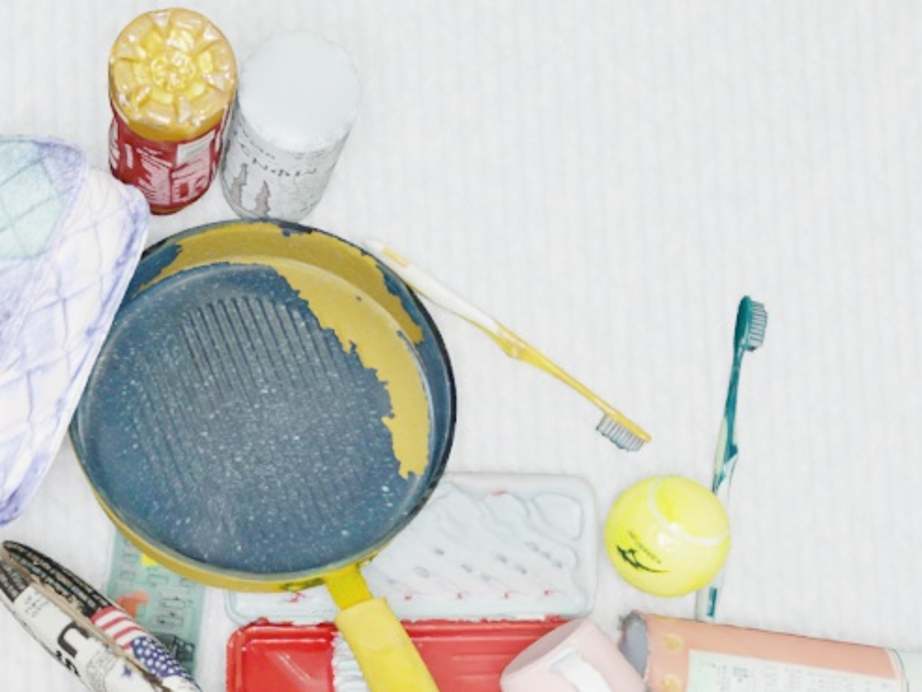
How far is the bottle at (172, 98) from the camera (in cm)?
83.4
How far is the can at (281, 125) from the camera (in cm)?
85.5
